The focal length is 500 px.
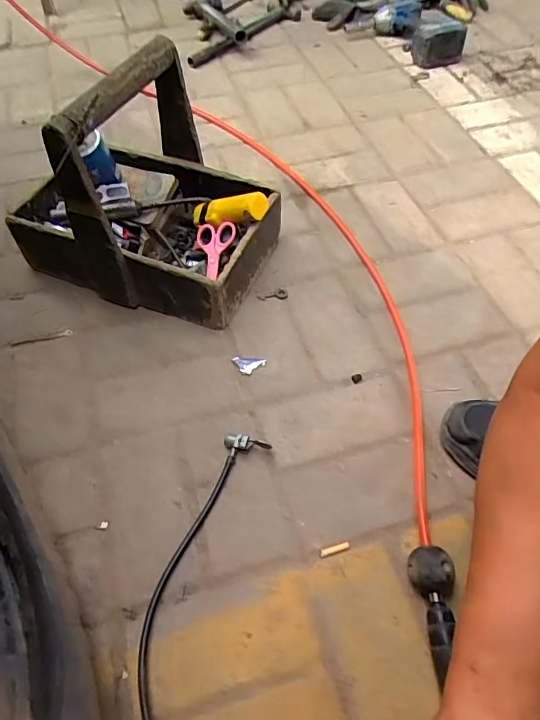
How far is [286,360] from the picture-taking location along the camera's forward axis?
2.299ft

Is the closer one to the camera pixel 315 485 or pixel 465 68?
pixel 315 485

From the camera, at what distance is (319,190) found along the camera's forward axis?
94.6cm

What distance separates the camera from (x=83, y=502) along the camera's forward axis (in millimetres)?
580

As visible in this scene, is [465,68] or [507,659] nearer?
[507,659]

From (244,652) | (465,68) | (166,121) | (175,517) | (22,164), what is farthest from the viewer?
(465,68)

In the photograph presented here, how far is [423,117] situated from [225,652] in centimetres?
103.5

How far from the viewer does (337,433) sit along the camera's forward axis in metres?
0.64

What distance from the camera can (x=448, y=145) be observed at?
96.6 cm

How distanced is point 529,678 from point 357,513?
304 mm

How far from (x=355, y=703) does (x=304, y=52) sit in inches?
55.26

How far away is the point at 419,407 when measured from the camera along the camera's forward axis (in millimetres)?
657

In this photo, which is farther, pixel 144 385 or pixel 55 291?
pixel 55 291

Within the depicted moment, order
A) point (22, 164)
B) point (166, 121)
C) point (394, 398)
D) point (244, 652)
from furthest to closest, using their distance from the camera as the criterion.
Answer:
point (22, 164), point (166, 121), point (394, 398), point (244, 652)

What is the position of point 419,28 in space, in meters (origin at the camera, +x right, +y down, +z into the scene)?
(0.337, -0.746, 1.126)

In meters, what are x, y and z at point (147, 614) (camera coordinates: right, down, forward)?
(-0.125, 0.260, 0.511)

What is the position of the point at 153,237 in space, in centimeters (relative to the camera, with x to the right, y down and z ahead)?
(-18.5, -19.4, 79.3)

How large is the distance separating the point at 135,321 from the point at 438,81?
0.87m

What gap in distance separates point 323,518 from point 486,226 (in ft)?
1.92

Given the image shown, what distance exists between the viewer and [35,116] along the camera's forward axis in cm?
110.2

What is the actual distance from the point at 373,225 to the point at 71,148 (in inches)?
19.85

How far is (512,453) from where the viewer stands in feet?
1.02

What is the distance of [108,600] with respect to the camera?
1.705 ft
